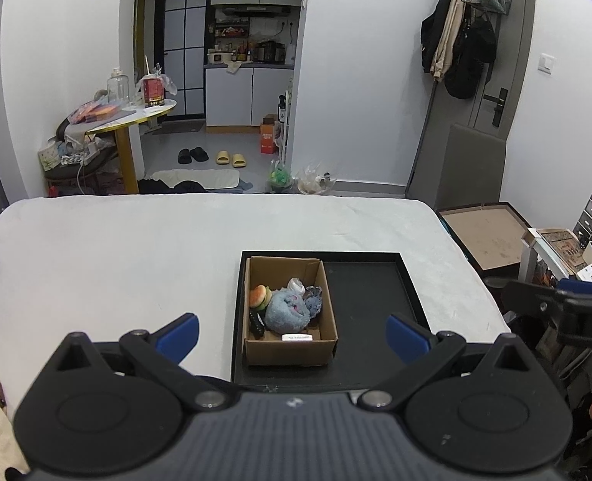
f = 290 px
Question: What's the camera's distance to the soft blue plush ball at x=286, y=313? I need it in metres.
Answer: 0.503 m

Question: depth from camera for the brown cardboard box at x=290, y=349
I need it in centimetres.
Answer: 43.9 cm

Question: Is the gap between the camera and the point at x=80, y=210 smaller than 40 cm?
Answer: nope

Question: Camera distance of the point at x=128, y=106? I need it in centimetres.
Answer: 106.9 cm

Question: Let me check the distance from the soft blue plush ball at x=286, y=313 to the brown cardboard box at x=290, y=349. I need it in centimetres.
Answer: 7.8 cm

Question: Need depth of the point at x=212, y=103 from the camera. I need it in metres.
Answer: 2.628 m

